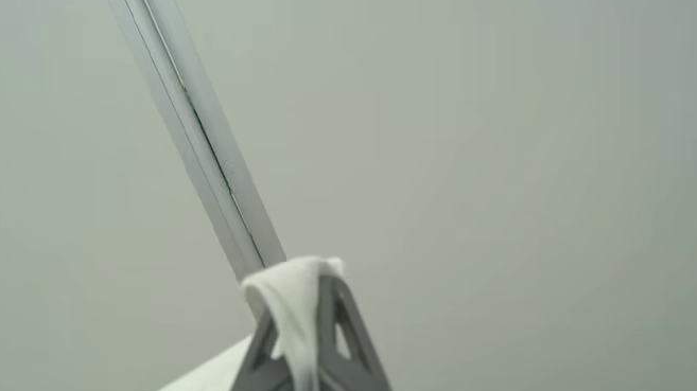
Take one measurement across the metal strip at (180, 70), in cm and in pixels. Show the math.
True size ≈ 6.3 cm
Endpoints: (148, 85), (200, 62)
Size in pixels = sqrt((200 - 148)^2 + (85 - 62)^2) = 57 px
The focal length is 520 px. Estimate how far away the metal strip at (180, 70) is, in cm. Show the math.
Depth = focal length * true size / size in pixels = 520 * 6.3 / 57 = 57.5 cm
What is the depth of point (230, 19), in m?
0.563
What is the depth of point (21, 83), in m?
0.584
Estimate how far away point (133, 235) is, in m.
0.607
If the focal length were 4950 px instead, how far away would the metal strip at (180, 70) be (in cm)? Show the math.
Depth = focal length * true size / size in pixels = 4950 * 6.3 / 57 = 547.1 cm
